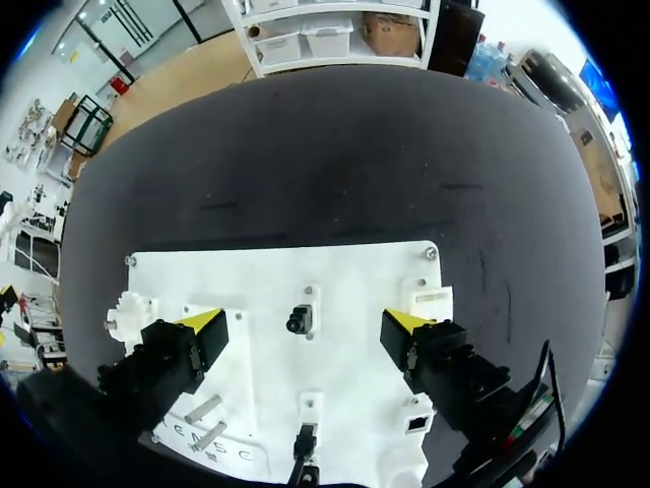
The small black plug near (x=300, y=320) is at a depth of 99 millimetres.
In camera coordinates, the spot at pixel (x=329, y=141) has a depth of 176 millimetres.
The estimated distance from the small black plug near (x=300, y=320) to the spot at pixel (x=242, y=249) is 88 millimetres.
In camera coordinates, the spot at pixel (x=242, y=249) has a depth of 164 millimetres.
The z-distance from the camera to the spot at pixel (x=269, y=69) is 1011 millimetres.
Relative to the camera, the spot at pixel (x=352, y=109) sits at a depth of 182 millimetres.
